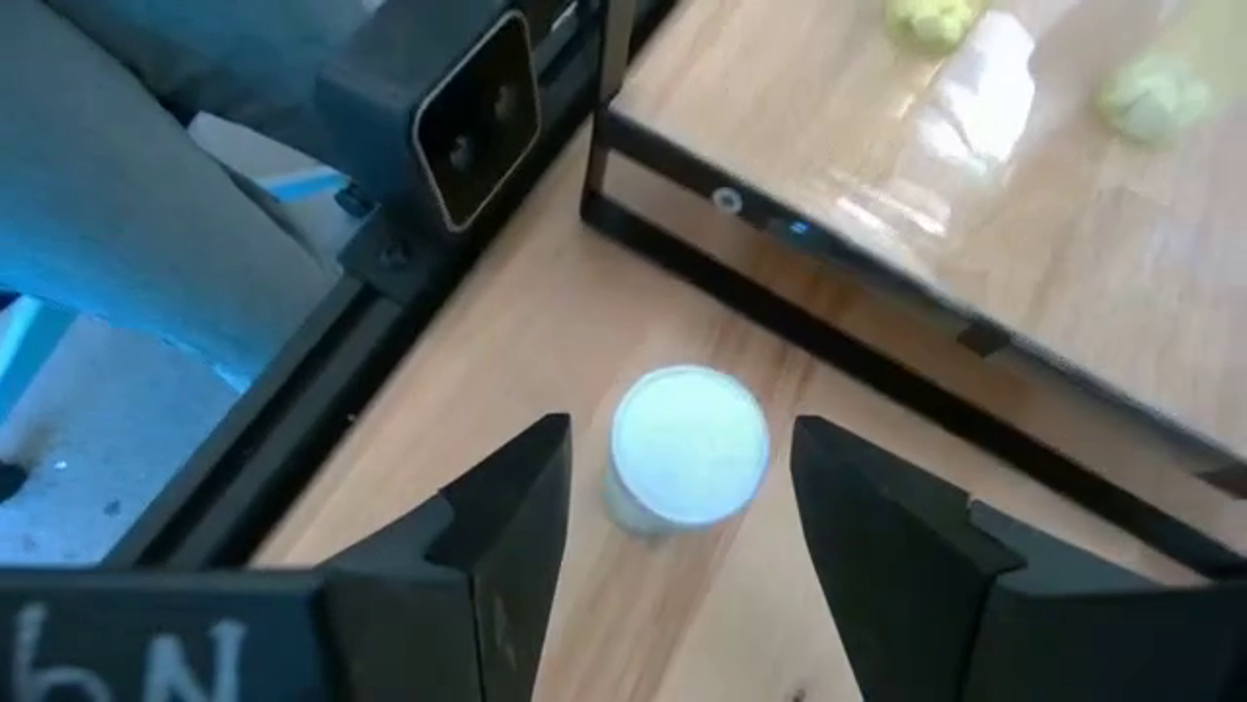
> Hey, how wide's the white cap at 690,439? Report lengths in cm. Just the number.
2.6
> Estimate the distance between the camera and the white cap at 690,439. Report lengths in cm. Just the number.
10.2
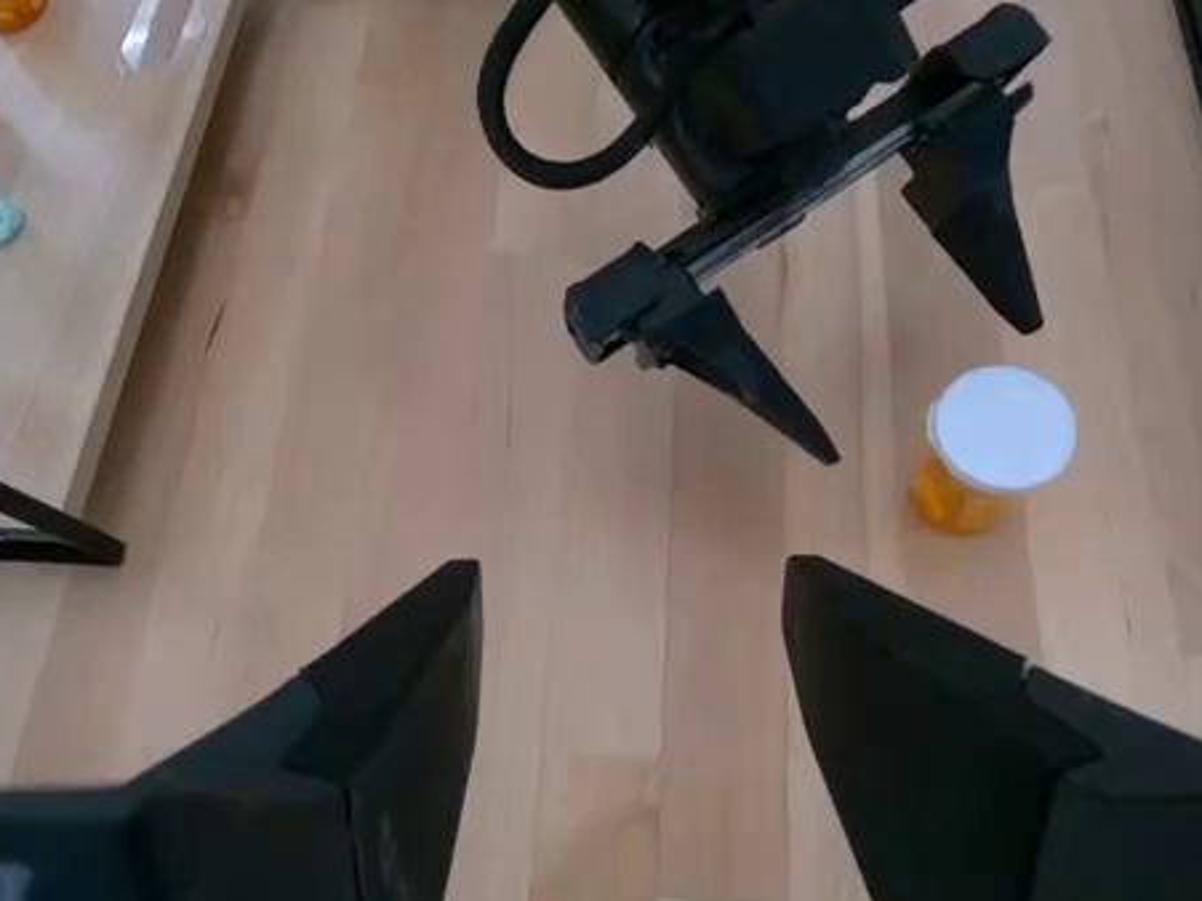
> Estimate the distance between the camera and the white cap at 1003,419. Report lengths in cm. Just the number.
29.3
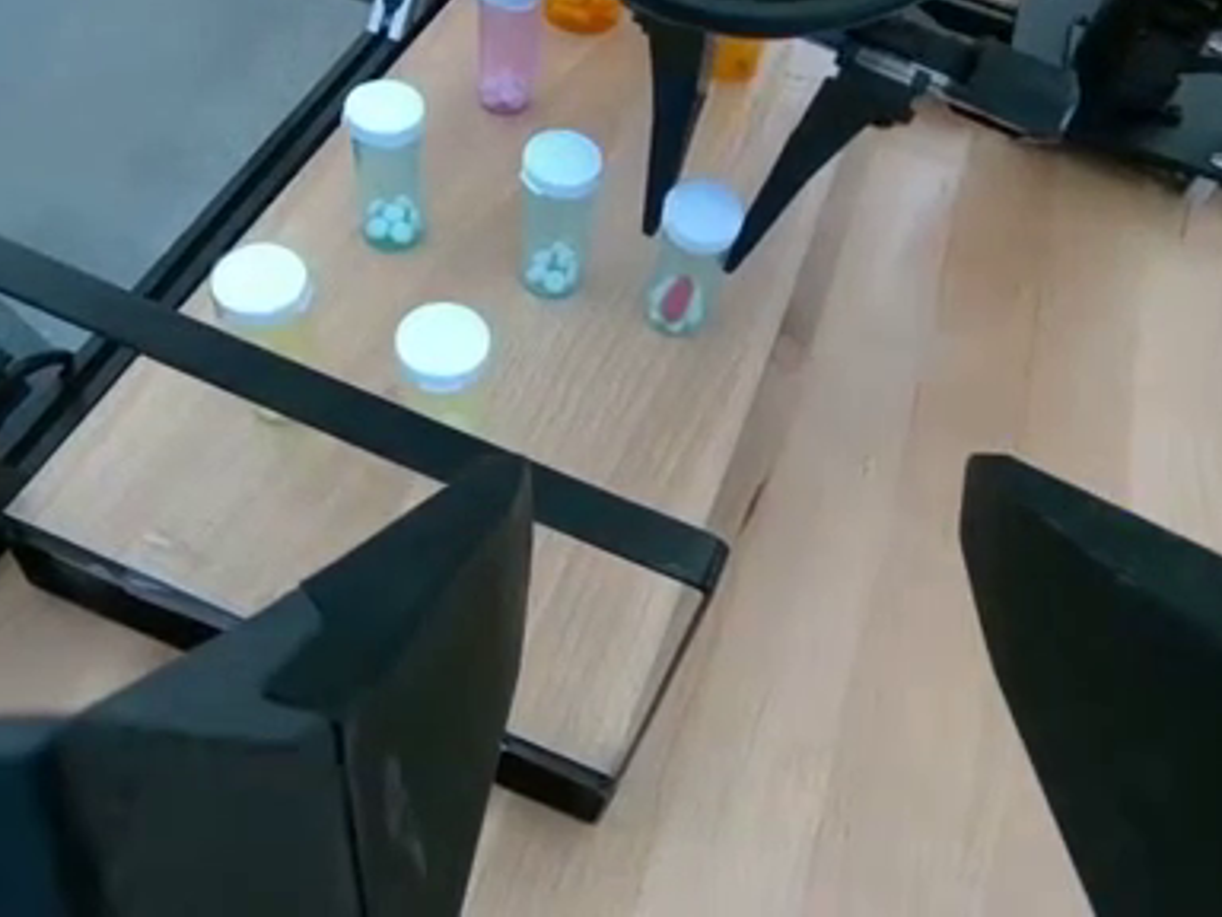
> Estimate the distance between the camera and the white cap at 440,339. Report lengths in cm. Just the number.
29.1
